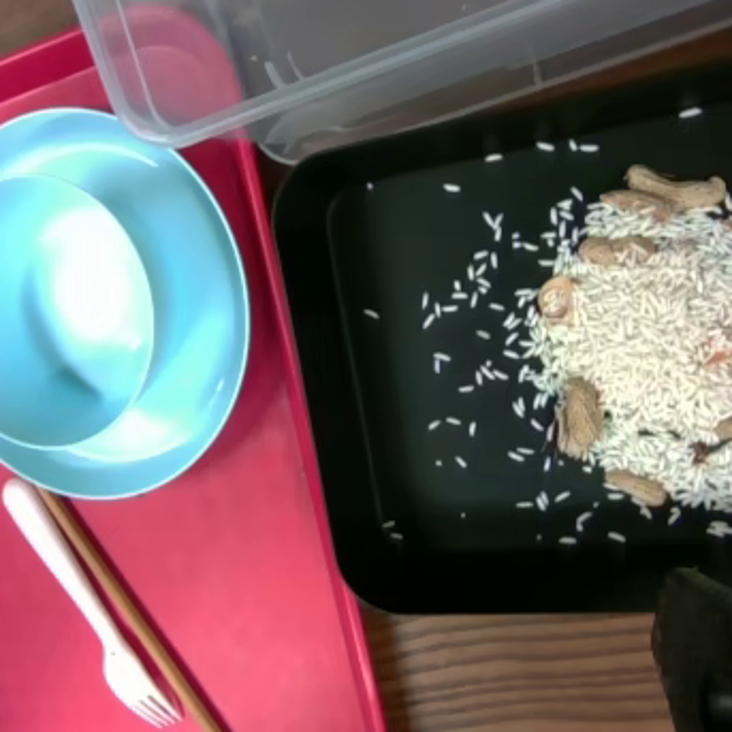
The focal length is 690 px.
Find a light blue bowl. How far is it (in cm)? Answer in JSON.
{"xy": [37, 282], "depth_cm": 34.8}
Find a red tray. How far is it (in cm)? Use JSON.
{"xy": [216, 543], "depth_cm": 34.6}
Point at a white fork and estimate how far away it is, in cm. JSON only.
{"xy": [126, 677], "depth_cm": 36.8}
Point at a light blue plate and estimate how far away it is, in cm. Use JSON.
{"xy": [69, 144], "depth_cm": 32.2}
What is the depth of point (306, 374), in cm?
29.0
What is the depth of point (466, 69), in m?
0.259
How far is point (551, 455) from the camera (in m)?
0.289
